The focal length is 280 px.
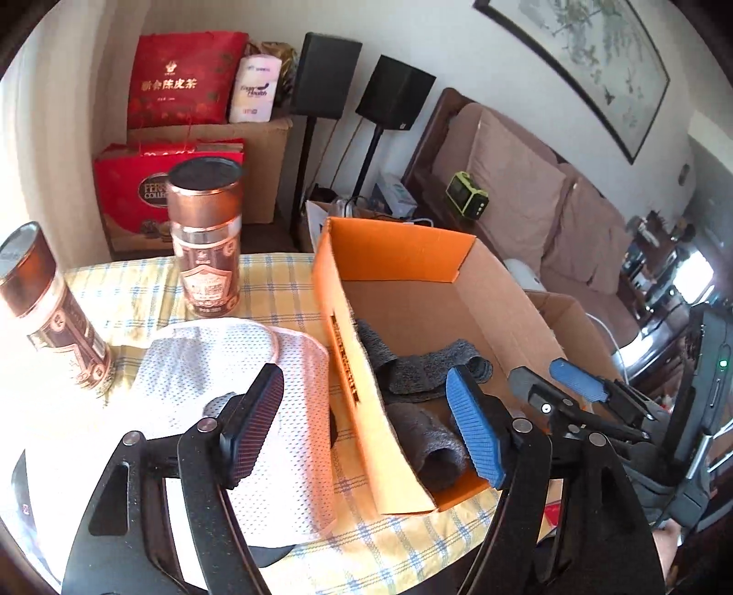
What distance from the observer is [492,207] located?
0.85 m

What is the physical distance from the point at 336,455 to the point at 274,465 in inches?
2.76

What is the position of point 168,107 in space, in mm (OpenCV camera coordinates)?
(-382, -367, 359)

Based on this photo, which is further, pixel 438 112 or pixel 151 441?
pixel 438 112

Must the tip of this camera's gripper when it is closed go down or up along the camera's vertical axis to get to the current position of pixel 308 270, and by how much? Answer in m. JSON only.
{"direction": "up", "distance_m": 0.068}

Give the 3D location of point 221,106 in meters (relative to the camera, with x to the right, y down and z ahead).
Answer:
(-0.287, -0.379, 0.423)

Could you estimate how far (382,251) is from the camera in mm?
360

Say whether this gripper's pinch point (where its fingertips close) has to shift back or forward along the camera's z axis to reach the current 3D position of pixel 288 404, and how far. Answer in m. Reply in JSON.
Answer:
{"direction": "forward", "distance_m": 0.072}

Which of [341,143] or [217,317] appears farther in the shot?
[341,143]

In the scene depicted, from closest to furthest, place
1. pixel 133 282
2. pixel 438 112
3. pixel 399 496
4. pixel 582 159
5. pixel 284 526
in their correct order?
pixel 284 526 → pixel 399 496 → pixel 133 282 → pixel 438 112 → pixel 582 159

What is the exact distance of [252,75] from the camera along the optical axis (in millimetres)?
426

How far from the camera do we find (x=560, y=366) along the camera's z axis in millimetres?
190

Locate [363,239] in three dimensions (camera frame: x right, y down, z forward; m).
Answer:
(0.000, -0.068, 0.337)

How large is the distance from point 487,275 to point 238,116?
0.59m

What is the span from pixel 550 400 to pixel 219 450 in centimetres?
16.6

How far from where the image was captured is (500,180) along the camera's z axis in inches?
32.53

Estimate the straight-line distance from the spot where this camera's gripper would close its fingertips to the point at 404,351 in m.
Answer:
0.21

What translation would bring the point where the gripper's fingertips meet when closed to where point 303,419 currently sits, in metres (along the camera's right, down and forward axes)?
(-0.046, 0.059, 0.067)

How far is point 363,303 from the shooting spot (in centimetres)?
36.0

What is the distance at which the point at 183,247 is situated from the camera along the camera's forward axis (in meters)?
0.19

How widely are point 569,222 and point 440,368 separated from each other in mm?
1270

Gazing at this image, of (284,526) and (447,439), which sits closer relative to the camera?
(284,526)

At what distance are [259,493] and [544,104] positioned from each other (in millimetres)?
1520

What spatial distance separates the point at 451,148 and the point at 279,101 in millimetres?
607

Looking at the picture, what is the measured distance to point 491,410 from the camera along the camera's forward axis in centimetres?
8.1

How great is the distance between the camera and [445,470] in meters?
0.18

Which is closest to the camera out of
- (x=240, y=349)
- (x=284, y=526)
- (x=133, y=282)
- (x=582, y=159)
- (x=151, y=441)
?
(x=151, y=441)
